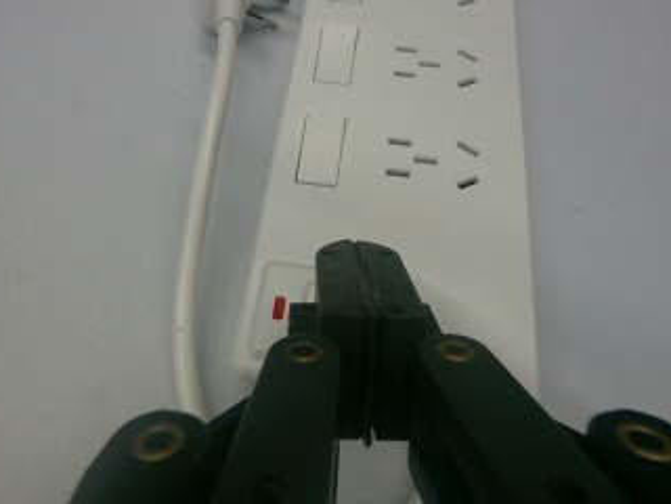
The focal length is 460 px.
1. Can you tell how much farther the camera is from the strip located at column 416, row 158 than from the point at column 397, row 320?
77 mm
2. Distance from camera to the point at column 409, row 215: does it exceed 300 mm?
no
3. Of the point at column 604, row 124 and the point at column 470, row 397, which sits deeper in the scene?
the point at column 604, row 124
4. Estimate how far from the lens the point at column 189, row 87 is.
193 mm
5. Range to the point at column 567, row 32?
216 mm
